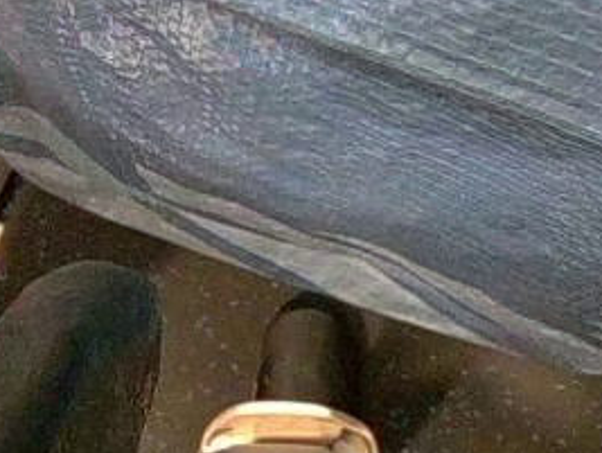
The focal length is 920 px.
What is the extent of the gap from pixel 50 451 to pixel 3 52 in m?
0.197

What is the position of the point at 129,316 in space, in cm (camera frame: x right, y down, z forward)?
(-1.6, 0.9, 8.8)

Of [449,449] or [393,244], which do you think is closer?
[393,244]

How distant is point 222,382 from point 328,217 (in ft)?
1.430

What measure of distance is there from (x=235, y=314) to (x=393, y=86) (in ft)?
1.645

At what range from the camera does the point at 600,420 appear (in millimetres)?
604

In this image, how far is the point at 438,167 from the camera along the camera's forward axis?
0.520 ft

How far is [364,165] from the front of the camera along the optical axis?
6.70 inches

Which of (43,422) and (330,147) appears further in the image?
(330,147)

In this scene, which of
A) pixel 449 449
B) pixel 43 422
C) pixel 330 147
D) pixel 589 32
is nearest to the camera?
pixel 43 422

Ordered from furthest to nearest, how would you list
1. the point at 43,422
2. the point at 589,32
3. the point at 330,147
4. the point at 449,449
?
the point at 449,449 > the point at 330,147 > the point at 589,32 > the point at 43,422

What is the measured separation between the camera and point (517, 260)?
18.5cm

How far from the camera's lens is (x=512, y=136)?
5.28 inches

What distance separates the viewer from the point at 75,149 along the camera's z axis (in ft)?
0.954

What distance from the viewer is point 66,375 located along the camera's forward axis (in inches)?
2.89

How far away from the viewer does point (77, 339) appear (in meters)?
0.078

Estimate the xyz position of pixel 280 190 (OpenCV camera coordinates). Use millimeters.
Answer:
(-4, -8, 200)

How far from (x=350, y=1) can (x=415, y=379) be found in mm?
520

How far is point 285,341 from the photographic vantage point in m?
0.596

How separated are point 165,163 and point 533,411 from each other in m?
0.447

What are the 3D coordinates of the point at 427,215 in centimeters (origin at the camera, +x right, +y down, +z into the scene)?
(2.5, -0.2, 18.2)

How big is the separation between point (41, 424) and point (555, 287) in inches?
5.85

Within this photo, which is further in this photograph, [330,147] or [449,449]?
[449,449]
